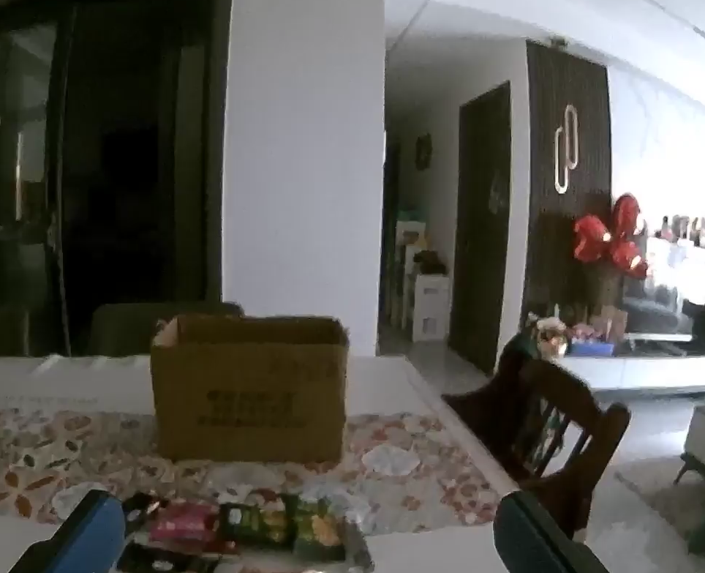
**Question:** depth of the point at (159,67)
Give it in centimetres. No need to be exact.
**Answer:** 162

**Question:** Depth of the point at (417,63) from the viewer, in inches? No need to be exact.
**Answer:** 125

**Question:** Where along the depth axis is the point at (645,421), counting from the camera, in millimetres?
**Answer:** 2344

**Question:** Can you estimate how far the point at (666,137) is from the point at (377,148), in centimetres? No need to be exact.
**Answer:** 259

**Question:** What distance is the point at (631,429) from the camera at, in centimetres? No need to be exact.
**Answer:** 224

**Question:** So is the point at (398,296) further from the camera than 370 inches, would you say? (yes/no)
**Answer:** No.

